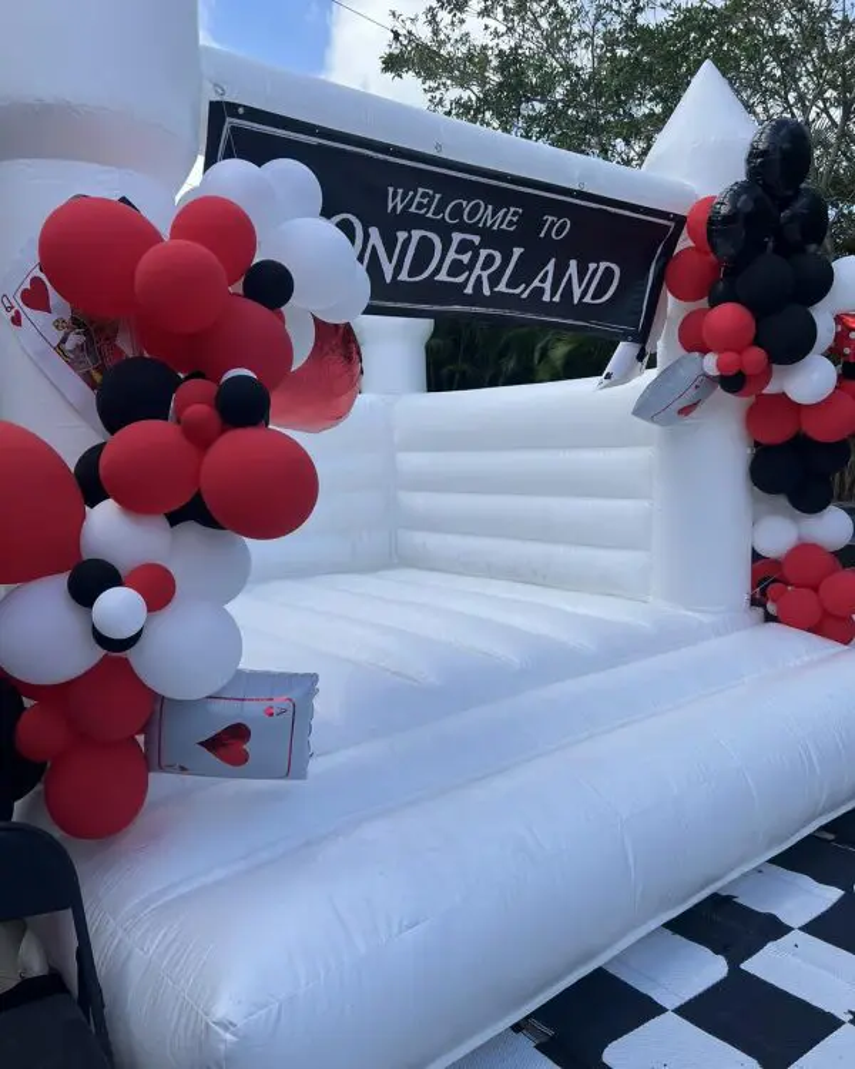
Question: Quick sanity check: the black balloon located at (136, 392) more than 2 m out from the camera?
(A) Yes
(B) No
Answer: A

